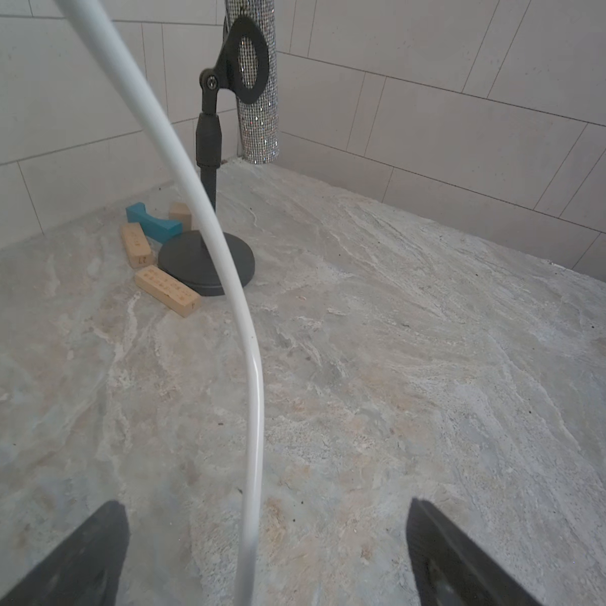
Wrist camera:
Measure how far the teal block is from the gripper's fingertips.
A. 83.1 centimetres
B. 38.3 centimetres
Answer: B. 38.3 centimetres
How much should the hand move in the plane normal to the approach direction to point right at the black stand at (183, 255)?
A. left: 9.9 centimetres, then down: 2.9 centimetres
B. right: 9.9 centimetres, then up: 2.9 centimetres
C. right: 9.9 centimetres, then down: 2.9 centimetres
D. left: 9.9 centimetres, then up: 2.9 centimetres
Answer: A. left: 9.9 centimetres, then down: 2.9 centimetres
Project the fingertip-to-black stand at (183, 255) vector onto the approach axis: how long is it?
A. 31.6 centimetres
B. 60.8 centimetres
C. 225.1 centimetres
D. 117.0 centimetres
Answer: A. 31.6 centimetres
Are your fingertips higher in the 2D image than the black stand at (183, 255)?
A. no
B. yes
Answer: A. no
